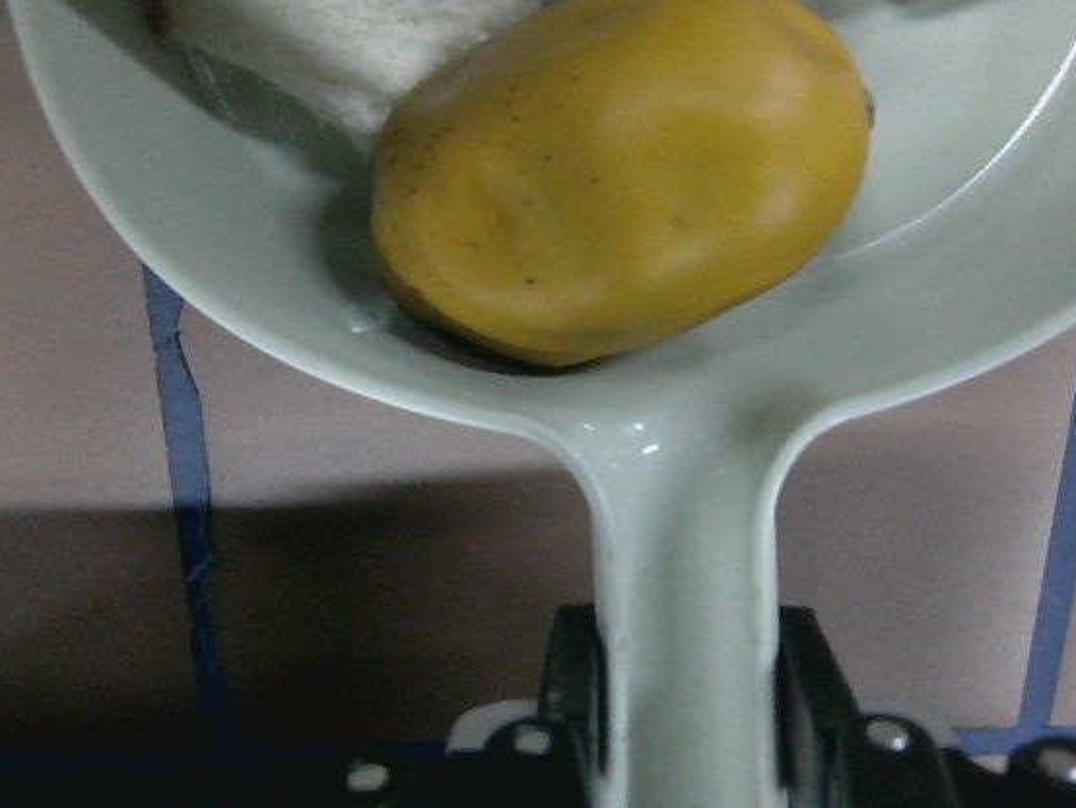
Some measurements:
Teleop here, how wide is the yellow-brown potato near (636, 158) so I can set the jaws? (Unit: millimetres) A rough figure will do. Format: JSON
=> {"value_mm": 64}
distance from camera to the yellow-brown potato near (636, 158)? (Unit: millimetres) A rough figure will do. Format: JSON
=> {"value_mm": 151}
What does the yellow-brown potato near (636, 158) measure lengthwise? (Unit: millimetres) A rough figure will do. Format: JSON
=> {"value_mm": 94}
